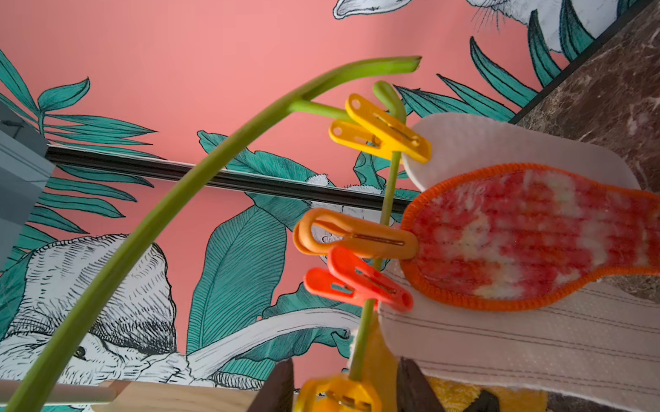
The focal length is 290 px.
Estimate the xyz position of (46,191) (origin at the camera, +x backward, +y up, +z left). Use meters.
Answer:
(-0.710, 0.033, 0.675)

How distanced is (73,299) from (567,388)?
0.844 meters

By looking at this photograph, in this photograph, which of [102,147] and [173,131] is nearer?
[173,131]

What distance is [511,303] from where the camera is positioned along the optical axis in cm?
14.4

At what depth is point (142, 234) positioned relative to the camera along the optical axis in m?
0.126

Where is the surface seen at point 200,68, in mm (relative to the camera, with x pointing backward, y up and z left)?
(-467, 204, 206)

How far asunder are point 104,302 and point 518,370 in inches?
7.25

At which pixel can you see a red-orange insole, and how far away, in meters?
[543,238], 0.154 meters

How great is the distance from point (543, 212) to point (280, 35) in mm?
372

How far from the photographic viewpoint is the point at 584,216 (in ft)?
0.548

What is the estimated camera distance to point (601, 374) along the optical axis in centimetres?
14.0

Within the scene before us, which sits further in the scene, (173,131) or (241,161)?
(241,161)

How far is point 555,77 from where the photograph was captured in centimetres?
36.9

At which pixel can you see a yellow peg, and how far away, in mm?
(342, 404), 112 mm

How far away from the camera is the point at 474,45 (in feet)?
1.177

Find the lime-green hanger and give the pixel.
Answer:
(157,220)

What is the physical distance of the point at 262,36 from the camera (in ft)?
1.312

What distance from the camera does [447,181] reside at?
0.149 m

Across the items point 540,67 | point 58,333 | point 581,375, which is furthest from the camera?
point 540,67

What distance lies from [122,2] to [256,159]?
34.8 cm
